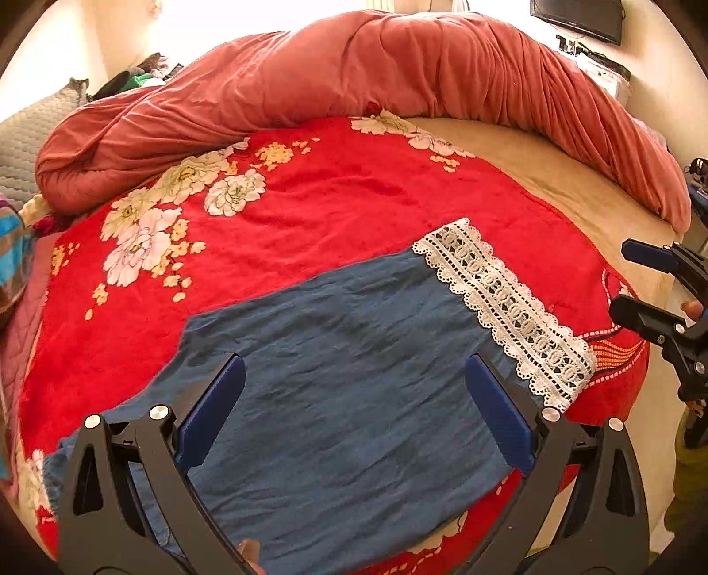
From where the camera stands, is the red floral blanket near 354,195 or the blue pants near 354,381 closer?
A: the blue pants
B: the red floral blanket
Answer: A
Estimate the distance that separates the rolled pink-red duvet near 398,75 and the blue pants near 354,381.
A: 63.0 cm
B: 27.6 cm
C: 95.2 cm
D: 41.7 cm
Answer: A
Estimate the distance between the camera and the surface at 248,404.
A: 31.1 cm
B: 17.5 cm
Answer: B
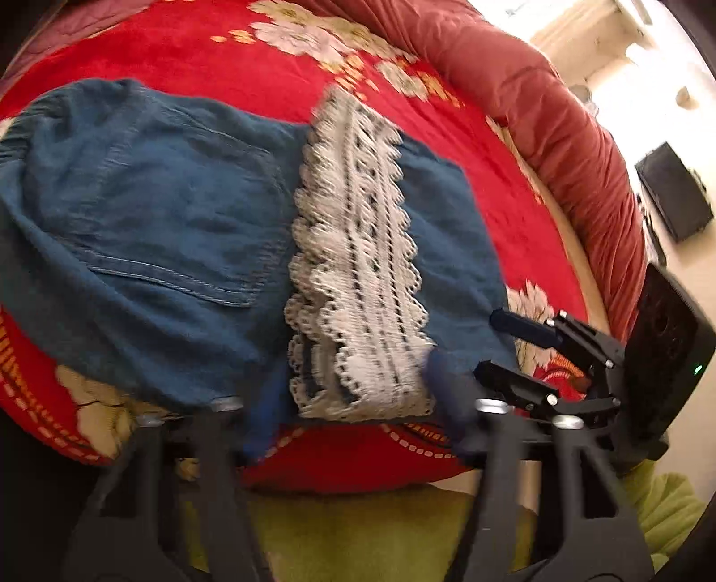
From where the camera stands, is the surface at 252,409 or the rolled reddish comforter near 560,134 closer?
A: the rolled reddish comforter near 560,134
B: the surface at 252,409
Answer: B
Estimate the distance that separates the surface at 584,190 and the rolled reddish comforter near 560,134.
A: 27.1 cm
B: 42.2 cm
C: 11.1 cm
D: 17.3 cm
Answer: D
Estimate the distance between the camera and the surface at 584,190.
A: 55.5 cm
B: 27.5 cm
Answer: A
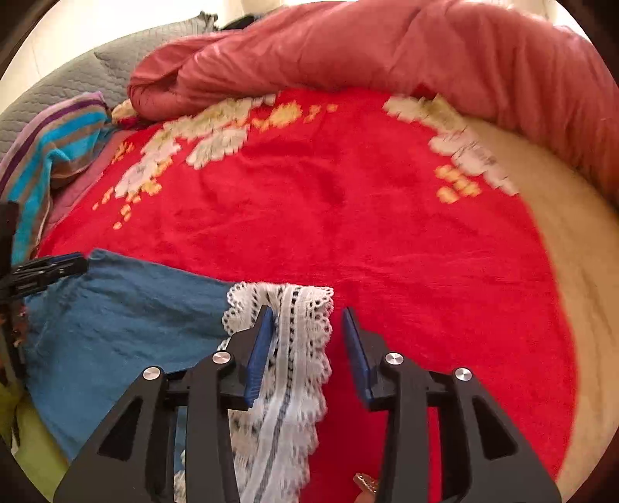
From where the camera stands, is the surface at 258,329 or the surface at 272,159 closer?
A: the surface at 272,159
B: the surface at 258,329
Answer: B
Estimate the distance that separates the surface at 197,158 and the surface at 258,329.
A: 31.5 cm
B: 19.5 cm
C: 82.1 cm
D: 50.8 cm
Answer: A
Estimate the distance between the camera and the surface at 300,235.
A: 12.1 cm
B: 18.1 cm
C: 8.0 cm
D: 27.2 cm
Answer: B
